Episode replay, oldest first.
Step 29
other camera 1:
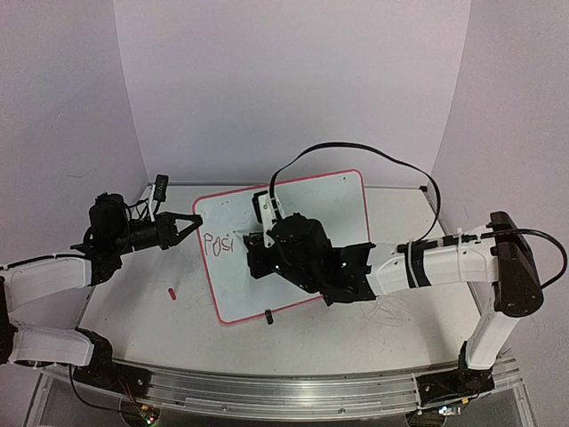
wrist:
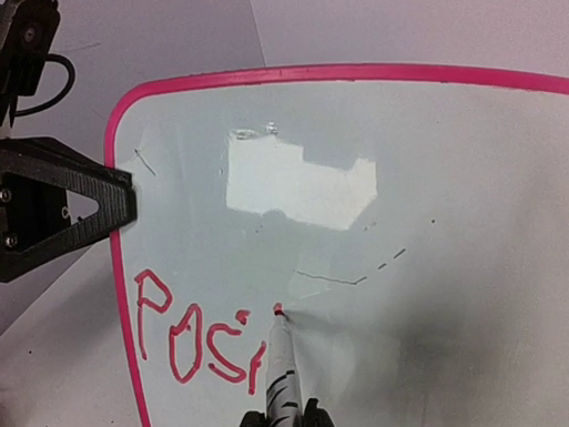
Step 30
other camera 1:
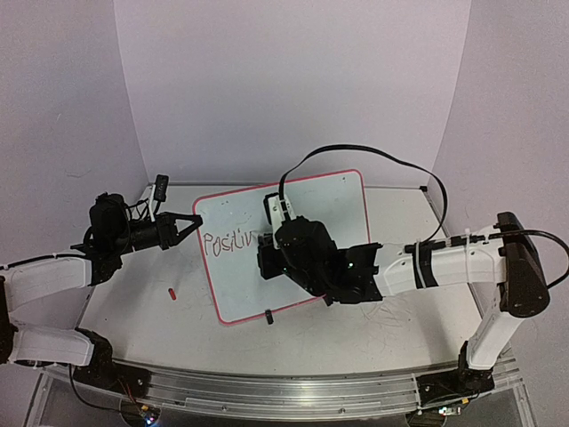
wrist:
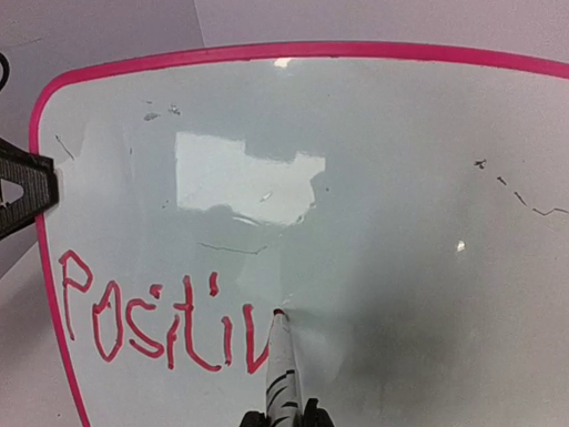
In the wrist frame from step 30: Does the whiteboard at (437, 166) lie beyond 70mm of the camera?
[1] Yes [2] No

[1]

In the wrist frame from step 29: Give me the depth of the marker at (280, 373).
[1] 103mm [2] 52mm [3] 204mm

[1]

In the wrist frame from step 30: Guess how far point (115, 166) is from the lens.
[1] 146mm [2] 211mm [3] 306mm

[1]

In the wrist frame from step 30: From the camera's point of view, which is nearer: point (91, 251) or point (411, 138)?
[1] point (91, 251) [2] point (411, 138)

[2]

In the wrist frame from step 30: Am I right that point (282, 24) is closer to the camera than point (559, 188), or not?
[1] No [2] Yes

[1]

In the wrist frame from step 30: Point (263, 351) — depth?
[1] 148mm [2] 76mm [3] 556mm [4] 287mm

[1]

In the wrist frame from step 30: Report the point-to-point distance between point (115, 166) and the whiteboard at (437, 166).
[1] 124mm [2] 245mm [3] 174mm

[1]

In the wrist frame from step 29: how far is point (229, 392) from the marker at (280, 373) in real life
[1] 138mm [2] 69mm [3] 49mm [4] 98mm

[2]

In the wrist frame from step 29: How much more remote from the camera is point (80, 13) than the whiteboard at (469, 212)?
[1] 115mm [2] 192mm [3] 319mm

[3]

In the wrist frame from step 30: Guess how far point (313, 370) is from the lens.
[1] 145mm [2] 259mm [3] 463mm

[1]

